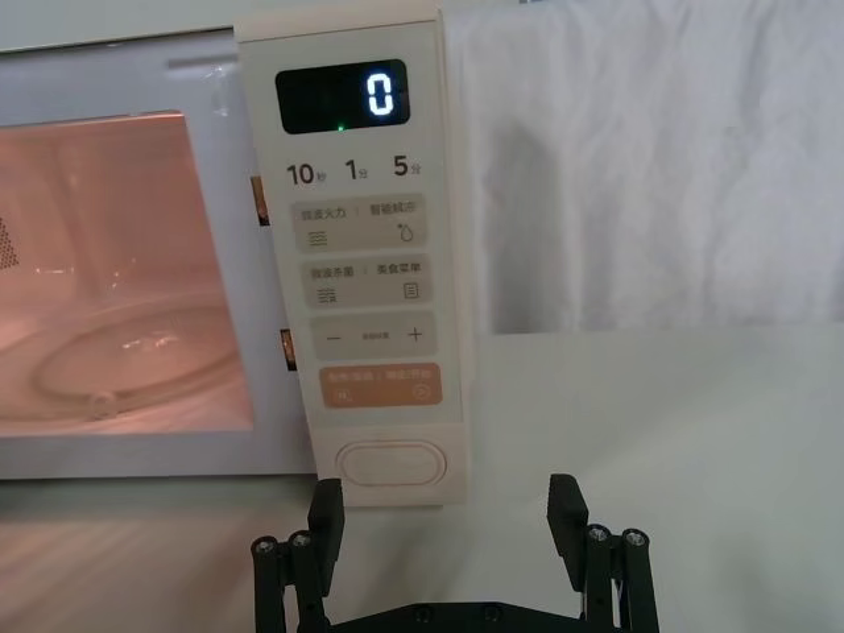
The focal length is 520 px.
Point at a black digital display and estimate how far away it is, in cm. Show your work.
Position in the image: (350, 95)
Opposite edges: (280, 104), (407, 91)
Span in pixels = √((407 - 280)² + (104 - 91)²) = 128 px
True span ≈ 5.1 cm
Distance = focal length · true span / span in pixels = 520 · 5.1 / 128 = 20.7 cm
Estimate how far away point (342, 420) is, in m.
0.261
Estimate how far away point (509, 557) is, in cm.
26.1
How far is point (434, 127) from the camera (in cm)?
20.7
